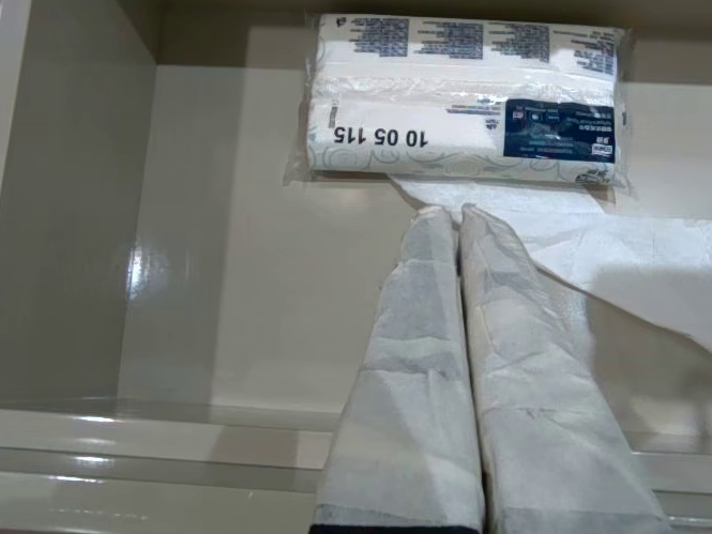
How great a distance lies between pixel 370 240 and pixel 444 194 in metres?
0.06

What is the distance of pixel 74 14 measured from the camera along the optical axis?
369 millimetres

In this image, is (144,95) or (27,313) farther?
(144,95)

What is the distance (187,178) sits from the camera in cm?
46.6

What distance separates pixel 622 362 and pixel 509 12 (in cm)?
23.6

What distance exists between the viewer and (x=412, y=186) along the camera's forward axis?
1.480ft

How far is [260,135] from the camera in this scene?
46.8 cm

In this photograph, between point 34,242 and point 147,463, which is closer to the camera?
point 147,463

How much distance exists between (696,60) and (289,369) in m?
0.34

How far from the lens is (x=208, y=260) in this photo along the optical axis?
45.6 cm

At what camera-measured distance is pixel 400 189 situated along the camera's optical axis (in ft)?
1.49

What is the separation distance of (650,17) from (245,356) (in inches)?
13.29

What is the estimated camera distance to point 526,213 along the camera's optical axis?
17.34 inches

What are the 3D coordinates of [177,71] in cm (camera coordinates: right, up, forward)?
(-11.9, 13.1, 47.9)

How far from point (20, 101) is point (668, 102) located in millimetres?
383

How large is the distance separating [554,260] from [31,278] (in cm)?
29.4

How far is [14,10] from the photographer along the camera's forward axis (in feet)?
1.09

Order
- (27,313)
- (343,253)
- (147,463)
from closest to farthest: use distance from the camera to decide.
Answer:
(147,463) → (27,313) → (343,253)

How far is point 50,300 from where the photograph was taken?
371 millimetres

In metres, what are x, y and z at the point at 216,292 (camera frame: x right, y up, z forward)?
(-0.087, -0.017, 0.453)

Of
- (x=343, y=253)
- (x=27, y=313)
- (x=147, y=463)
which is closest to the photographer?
(x=147, y=463)

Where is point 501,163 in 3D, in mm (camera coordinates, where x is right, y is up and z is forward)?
(89, 63, 424)
